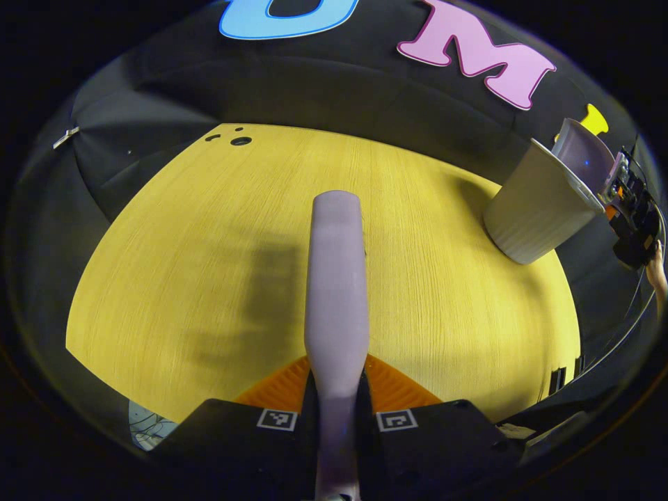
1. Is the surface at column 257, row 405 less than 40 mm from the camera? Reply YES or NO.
NO
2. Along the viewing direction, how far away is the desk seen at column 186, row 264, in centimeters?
That's 23.6 cm.
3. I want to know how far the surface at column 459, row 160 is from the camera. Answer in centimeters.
Depth: 49.7 cm.
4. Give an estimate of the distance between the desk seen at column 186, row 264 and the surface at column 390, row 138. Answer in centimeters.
53.8 cm
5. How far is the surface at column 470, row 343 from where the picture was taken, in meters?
The camera is 0.229 m from the surface at column 470, row 343.
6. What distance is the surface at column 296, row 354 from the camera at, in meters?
Roughly 0.197 m from the viewpoint.
